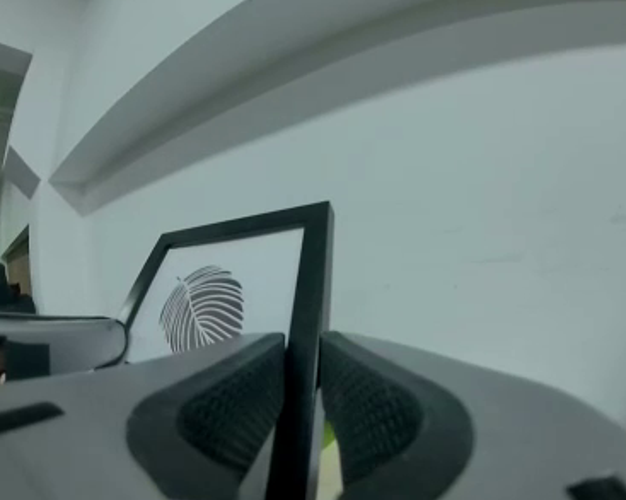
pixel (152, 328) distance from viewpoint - 15.0 cm.
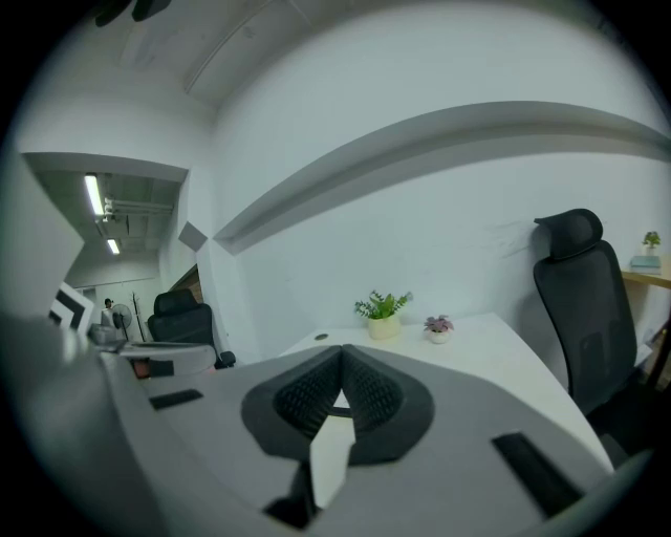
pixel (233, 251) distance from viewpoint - 112.5 cm.
